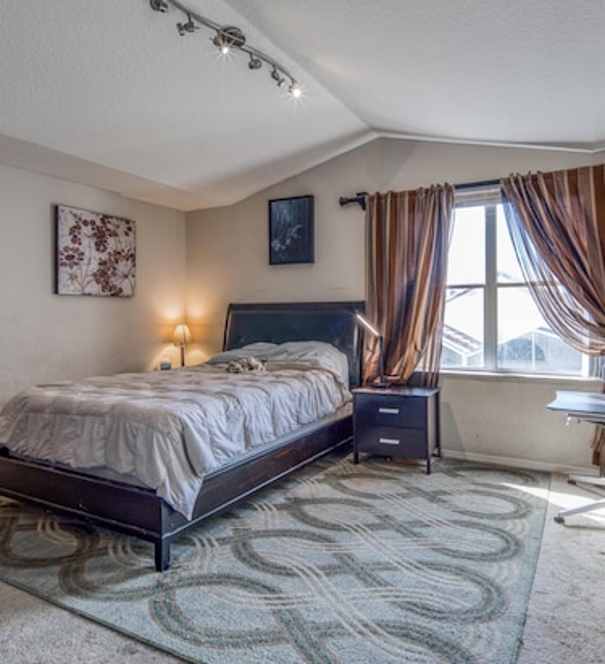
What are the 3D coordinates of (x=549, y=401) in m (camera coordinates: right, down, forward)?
(1.91, 0.55, 3.78)

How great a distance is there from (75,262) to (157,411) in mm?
2599

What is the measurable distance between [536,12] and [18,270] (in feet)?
12.7

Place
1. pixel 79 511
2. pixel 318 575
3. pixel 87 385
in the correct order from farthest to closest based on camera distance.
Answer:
1. pixel 87 385
2. pixel 79 511
3. pixel 318 575

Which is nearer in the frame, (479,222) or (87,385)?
(87,385)

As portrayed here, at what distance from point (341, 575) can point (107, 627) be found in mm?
979

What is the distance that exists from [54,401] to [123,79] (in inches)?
75.2

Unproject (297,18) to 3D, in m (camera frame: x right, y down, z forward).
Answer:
(0.00, -1.48, 2.81)

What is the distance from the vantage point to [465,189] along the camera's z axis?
4.25m

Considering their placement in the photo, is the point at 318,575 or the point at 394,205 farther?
the point at 394,205

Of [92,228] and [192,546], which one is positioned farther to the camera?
[92,228]

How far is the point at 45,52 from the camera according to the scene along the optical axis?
123 inches

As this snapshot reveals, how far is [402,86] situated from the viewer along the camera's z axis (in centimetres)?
334

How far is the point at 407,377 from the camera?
430 centimetres

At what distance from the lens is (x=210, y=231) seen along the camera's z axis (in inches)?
225

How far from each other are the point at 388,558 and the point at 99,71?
122 inches

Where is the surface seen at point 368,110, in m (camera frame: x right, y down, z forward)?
(0.51, -1.55, 4.02)

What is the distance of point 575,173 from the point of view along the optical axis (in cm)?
375

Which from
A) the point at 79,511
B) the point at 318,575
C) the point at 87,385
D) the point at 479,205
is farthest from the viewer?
the point at 479,205

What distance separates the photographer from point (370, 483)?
3.56 m

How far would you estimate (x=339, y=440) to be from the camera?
423cm

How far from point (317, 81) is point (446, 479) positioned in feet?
9.28

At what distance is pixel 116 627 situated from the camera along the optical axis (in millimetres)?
1939
